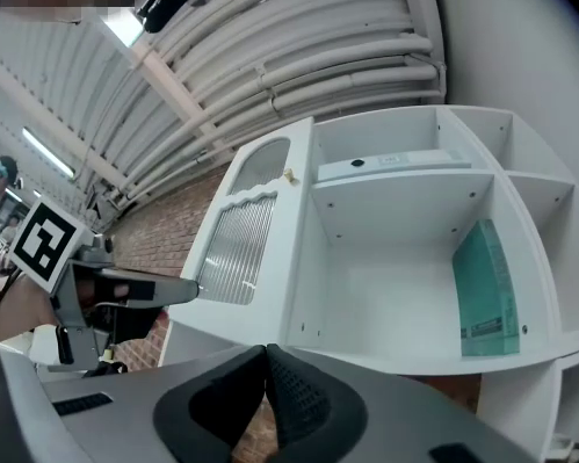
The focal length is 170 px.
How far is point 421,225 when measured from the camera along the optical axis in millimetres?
420

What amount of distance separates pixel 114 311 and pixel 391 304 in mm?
557

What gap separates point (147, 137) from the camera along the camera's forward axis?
1.739 m

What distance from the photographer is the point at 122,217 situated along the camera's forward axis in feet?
9.265

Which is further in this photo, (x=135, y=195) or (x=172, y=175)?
(x=135, y=195)

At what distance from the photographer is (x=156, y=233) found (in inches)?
57.27

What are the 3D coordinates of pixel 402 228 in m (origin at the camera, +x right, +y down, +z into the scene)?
(0.303, -0.015, 0.445)

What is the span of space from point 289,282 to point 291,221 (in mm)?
118

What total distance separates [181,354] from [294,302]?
33.9 cm

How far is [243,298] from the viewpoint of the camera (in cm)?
28.8

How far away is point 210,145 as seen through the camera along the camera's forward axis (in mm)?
1440

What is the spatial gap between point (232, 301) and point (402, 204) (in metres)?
0.423

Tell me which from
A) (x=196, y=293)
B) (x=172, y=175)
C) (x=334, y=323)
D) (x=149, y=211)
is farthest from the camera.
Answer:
(x=149, y=211)

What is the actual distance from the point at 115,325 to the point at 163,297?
0.061m

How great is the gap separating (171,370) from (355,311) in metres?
0.486

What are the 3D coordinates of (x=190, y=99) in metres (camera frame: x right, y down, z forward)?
(-0.897, -1.323, 1.354)

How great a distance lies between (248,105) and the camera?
1.168 m

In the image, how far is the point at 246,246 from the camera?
1.177 ft

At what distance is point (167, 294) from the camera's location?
14.1 cm

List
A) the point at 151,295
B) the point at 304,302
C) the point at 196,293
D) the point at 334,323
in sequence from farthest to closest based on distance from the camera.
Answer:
the point at 334,323 → the point at 304,302 → the point at 196,293 → the point at 151,295

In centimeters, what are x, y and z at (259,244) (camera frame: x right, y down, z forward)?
(-6.0, 2.5, 34.6)

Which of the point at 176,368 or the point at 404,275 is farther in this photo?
the point at 404,275

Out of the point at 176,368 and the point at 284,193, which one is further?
the point at 284,193
